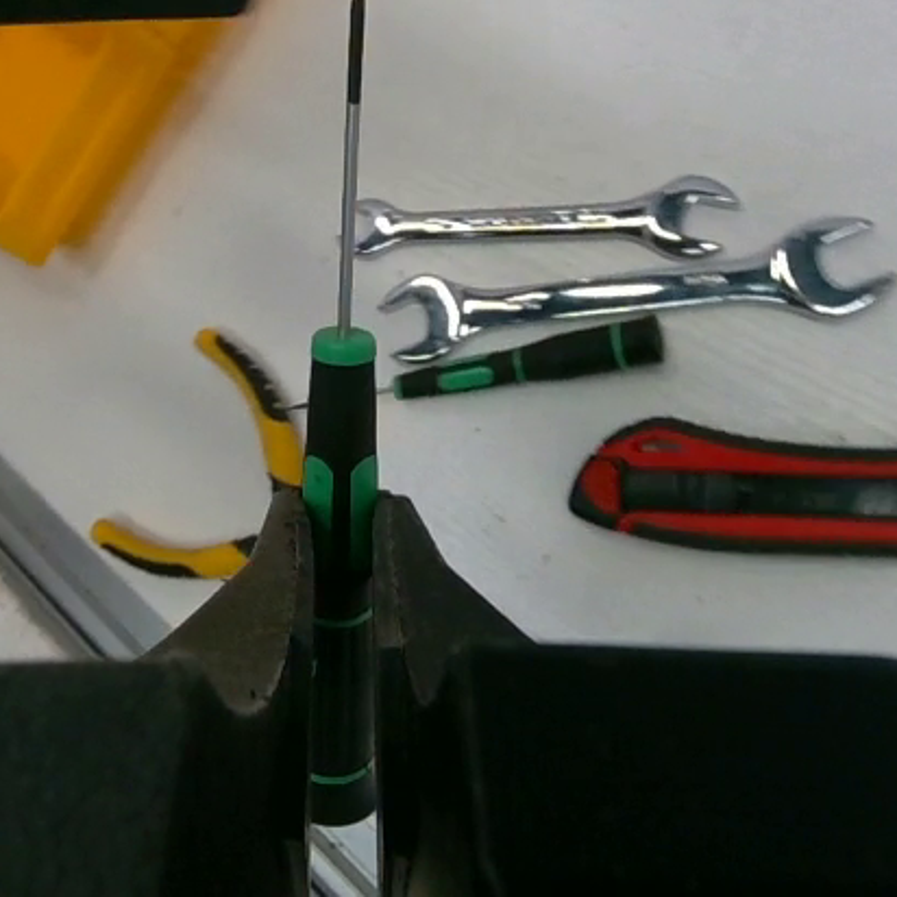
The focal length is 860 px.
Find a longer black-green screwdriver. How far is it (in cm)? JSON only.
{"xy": [338, 449], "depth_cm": 12.9}
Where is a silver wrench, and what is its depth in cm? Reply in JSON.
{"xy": [784, 277], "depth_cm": 27.6}
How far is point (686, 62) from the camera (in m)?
0.31
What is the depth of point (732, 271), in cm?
28.3
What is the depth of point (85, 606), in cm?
37.0
